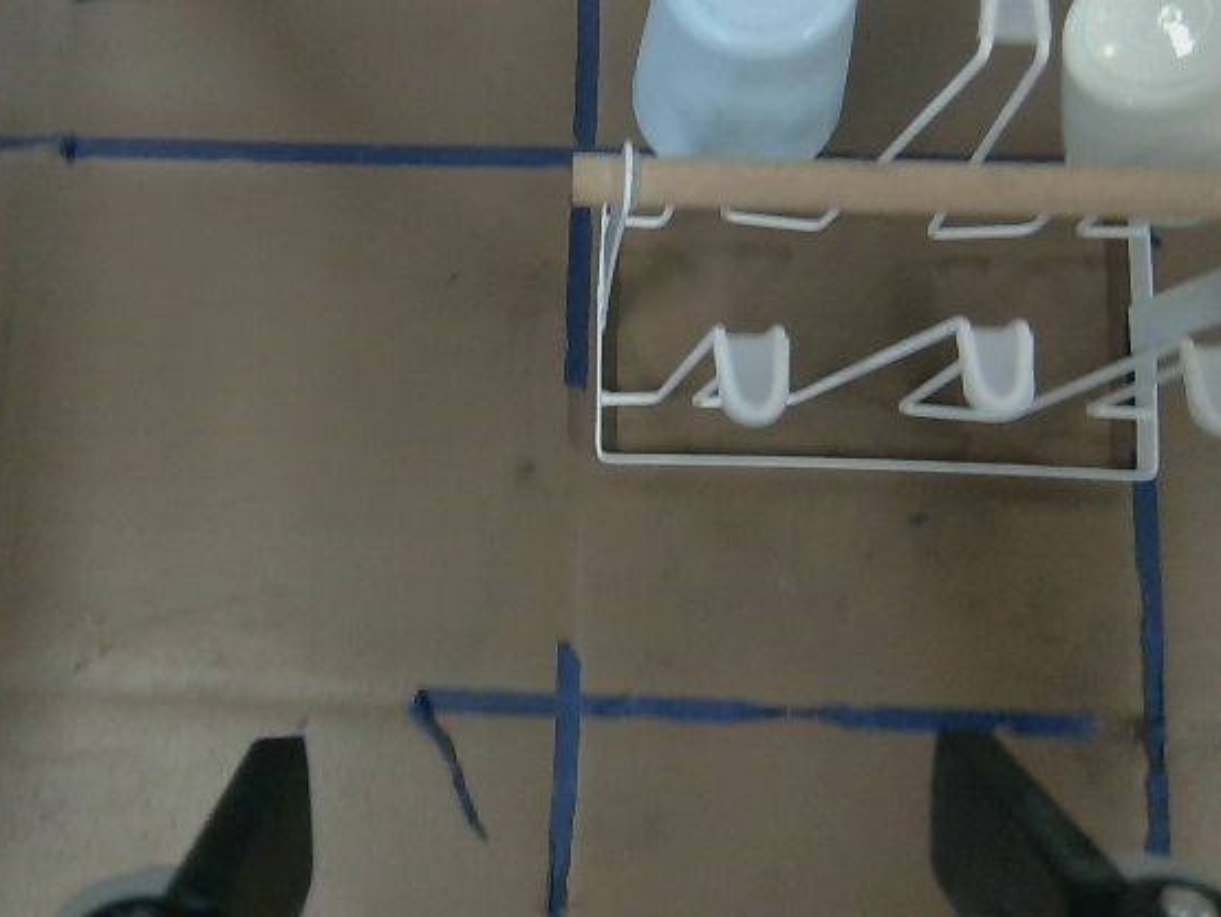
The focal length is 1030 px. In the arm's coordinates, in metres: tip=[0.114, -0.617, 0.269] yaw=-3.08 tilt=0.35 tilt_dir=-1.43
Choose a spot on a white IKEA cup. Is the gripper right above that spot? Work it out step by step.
White IKEA cup: pixel (748, 34)
Going straight down, the gripper lands at: (594, 684)
Offset right in the picture ≈ 0.049 m
Offset up in the picture ≈ 0.191 m
Picture right, in the arm's axes = (cos(yaw), sin(yaw)) = (cos(-3.08), sin(-3.08)) = (-0.998, -0.062)
Picture up, in the arm's axes = (-sin(yaw), cos(yaw)) = (0.062, -0.998)
Move = offset right × picture right + offset up × picture up = 0.049 × (-0.998, -0.062) + 0.191 × (0.062, -0.998) = (-0.037, -0.194) m
New position = tip + move = (0.114, -0.617) + (-0.037, -0.194) = (0.077, -0.811) m
Distance to move = √((-0.037)² + (-0.194)²) = 0.197 m
Lined up (within 0.02 m)? 0.197 ≥ 0.02, so no
